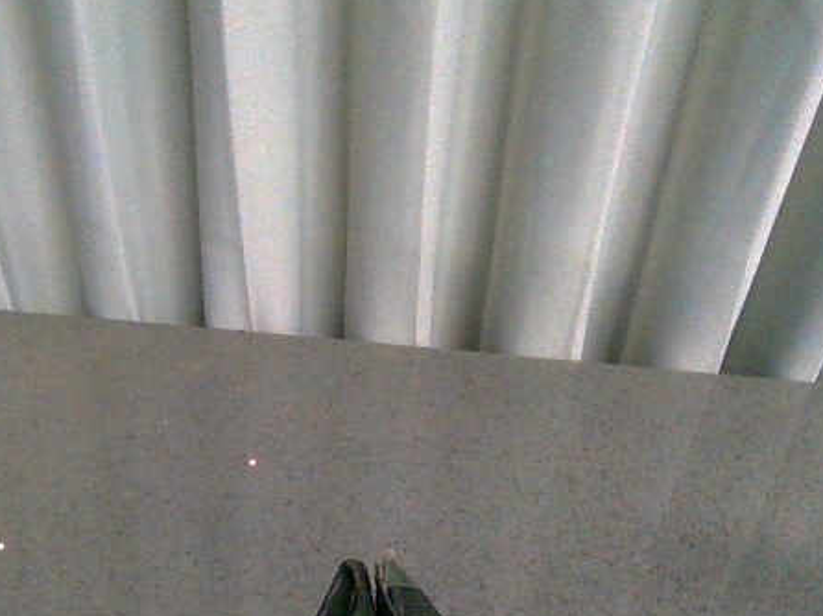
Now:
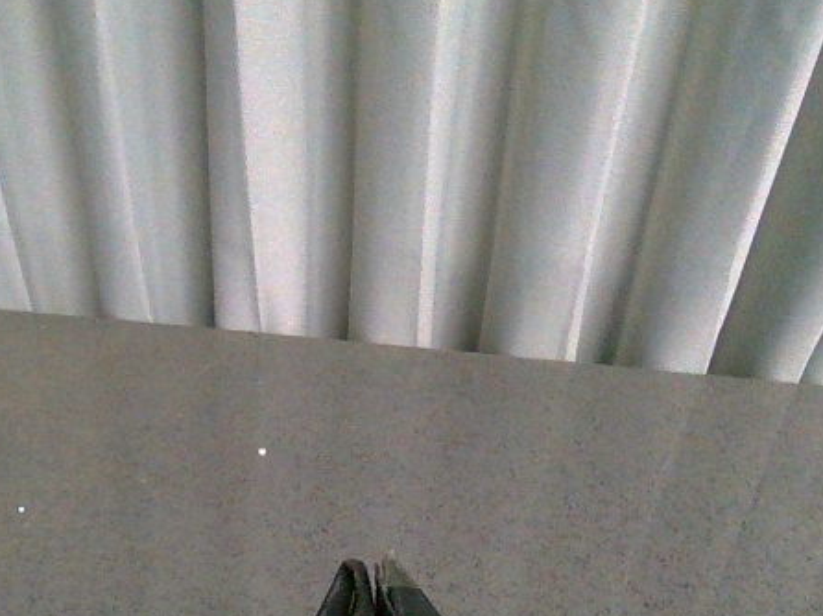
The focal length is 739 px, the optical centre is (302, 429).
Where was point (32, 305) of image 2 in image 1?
[13, 303]
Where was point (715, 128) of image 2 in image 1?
[731, 115]
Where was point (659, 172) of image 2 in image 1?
[671, 162]
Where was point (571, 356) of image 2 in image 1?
[577, 355]
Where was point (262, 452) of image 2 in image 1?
[253, 463]
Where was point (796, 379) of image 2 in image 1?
[812, 378]
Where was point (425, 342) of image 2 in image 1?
[424, 340]
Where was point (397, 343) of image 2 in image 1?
[396, 342]
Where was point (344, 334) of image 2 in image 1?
[339, 333]
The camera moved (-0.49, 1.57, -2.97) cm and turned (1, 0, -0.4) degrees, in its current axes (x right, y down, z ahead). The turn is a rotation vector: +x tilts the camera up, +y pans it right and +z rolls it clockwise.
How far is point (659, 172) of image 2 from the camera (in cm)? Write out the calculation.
In image 1: (671, 162)
Lens distortion: small
With the camera's turn undone = (671, 162) rotated by (-1, 0, 0.4) degrees = (671, 179)
Shift in x = 671 - 659 = 12 px
Pixels from centre = 671 - 302 = 369 px
Depth = (focal length * move right - pixels from centre * move ahead) / shift = (739 * (-0.49) - 369 * (-2.97)) / 12 = (-362.11 - (-1095.93)) / 12 = 733.82 / 12 = 61.2 cm
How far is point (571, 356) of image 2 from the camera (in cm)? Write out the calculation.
In image 1: (577, 355)
Lens distortion: small
With the camera's turn undone = (577, 355) rotated by (-1, 0, 0.4) degrees = (577, 370)
Shift in y = 370 - 356 = 14 px
Pixels from centre = 370 - 429 = -59 px
Depth = (focal length * move down - pixels from centre * move ahead) / shift = (739 * 1.57 - (-59) * (-2.97)) / 14 = (1160.23 - 175.23) / 14 = 985 / 14 = 70.4 cm
